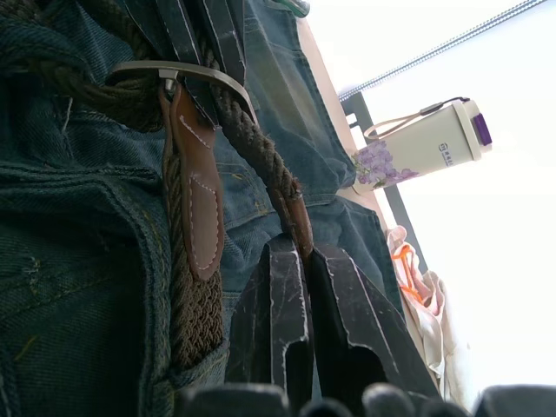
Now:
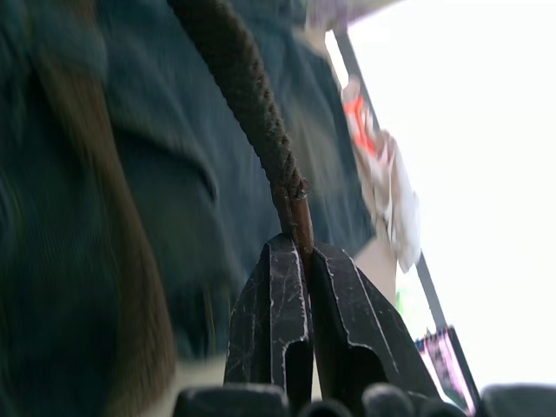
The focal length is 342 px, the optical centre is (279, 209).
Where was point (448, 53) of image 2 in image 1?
[493, 192]
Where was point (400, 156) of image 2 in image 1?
[450, 299]
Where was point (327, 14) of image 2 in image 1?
[376, 174]
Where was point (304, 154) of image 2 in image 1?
hidden
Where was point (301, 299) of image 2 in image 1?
on the gripper
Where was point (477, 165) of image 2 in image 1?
[535, 307]
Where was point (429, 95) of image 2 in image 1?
[476, 231]
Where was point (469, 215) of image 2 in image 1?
[531, 363]
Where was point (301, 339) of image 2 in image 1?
on the gripper
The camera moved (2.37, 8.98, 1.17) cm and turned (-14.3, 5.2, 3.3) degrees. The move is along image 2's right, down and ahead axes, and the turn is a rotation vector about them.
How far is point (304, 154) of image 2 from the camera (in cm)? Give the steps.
Same point in image 1: hidden, so can't triangulate
Depth ~ 34.4 cm
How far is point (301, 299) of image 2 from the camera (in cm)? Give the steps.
Same point in image 1: it moves with the camera, so can't triangulate
Depth ~ 6.7 cm
